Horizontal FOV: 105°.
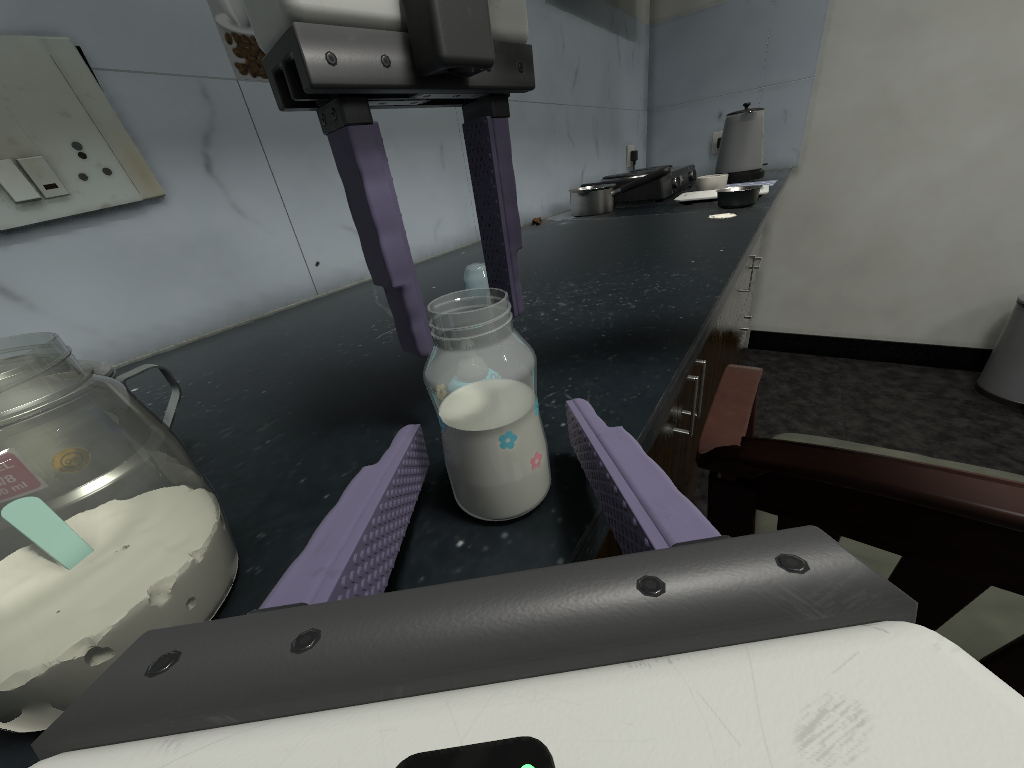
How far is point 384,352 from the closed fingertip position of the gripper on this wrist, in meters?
0.238

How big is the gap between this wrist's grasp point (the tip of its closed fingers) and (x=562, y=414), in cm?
6.8

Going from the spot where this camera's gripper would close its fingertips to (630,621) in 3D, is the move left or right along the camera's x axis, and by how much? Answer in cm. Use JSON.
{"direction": "right", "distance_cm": 2.6}

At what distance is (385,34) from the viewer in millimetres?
166

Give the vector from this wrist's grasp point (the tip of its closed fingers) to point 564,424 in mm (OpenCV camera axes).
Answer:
(42, 0, 43)

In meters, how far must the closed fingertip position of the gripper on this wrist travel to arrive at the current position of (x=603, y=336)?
0.195

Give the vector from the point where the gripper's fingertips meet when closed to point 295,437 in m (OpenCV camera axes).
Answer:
(-0.146, 0.012, 0.072)

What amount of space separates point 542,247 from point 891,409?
5.100 ft

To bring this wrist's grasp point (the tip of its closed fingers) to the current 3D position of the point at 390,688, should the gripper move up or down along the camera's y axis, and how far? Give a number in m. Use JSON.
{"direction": "down", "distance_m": 0.017}

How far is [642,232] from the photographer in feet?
2.617

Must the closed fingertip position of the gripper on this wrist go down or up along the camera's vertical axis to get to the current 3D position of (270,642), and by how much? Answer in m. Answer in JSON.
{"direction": "down", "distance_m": 0.018}

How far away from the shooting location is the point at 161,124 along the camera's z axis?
473 mm

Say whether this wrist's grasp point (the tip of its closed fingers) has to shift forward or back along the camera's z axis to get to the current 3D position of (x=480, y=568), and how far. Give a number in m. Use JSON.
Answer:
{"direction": "back", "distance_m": 0.040}

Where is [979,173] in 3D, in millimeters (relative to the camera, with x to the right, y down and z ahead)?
(1628, -733, 1364)

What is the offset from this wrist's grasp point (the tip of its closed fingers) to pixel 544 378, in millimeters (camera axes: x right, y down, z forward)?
(34, -30, 100)

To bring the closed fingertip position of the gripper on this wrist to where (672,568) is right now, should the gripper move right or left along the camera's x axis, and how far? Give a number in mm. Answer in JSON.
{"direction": "right", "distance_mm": 36}

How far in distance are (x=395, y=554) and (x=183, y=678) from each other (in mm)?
78

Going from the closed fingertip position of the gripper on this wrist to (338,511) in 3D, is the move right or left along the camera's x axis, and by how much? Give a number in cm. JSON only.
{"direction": "left", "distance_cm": 4.8}

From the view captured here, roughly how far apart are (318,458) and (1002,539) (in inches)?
17.54

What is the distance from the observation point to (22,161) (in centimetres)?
38.4
